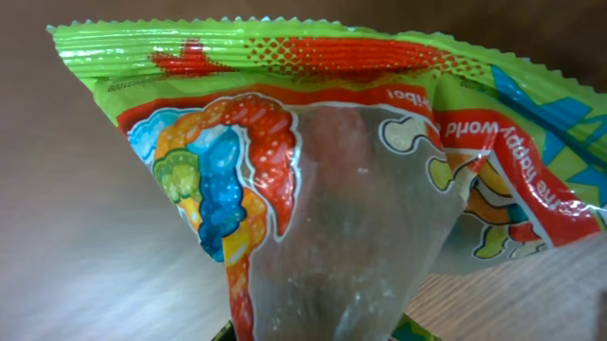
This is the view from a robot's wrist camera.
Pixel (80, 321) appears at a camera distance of 20.8 centimeters.
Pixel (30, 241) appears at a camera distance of 20.9 centimeters.
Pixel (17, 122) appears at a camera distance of 20.8 centimeters.
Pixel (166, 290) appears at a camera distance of 20.4 centimeters.
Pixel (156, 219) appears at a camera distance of 20.3 centimeters.
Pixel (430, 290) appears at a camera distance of 19.2 centimeters.
